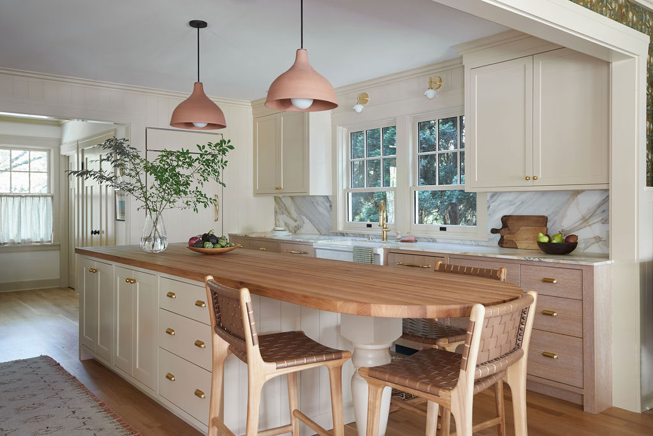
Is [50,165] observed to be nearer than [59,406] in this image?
No

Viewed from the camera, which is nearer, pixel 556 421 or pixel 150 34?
pixel 556 421

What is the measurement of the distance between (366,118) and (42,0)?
2968 millimetres

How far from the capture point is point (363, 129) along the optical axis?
539 cm

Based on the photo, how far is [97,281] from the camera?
3.88 m

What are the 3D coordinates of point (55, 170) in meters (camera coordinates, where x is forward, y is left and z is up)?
(7.75, 3.95, 0.70)

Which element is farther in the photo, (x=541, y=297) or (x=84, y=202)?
(x=84, y=202)

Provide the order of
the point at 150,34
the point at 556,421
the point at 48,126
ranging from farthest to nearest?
the point at 48,126 → the point at 150,34 → the point at 556,421

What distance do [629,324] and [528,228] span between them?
1.02 m

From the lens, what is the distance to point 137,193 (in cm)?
575

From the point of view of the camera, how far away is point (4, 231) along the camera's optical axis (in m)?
7.34

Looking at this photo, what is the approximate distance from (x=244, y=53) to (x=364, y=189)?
1.83 metres

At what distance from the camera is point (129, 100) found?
564cm

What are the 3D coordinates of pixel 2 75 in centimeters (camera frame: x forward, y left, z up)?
(488, 298, 131)

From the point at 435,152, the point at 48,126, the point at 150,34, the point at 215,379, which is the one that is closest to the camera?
the point at 215,379

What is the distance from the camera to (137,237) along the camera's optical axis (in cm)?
580

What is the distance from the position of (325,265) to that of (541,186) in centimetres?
170

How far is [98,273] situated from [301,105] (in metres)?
2.10

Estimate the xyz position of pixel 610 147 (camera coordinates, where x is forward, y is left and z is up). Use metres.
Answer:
(3.22, -1.72, 0.43)

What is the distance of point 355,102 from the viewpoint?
5410 mm

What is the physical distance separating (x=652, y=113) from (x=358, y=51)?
2.12 metres

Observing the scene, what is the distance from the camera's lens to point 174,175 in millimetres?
3625

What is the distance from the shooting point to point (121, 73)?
505 centimetres
